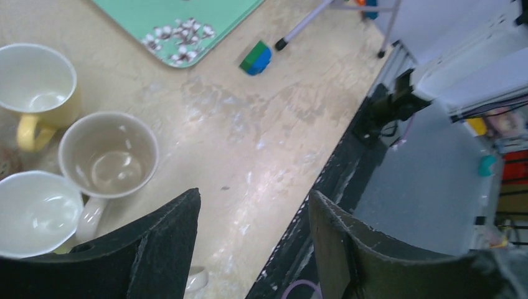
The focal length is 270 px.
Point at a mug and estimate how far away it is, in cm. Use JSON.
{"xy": [39, 93], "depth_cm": 35.1}
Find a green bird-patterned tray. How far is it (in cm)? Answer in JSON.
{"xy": [179, 27], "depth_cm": 48.9}
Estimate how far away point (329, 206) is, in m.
0.112
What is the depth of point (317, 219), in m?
0.120
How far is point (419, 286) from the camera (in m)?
0.048
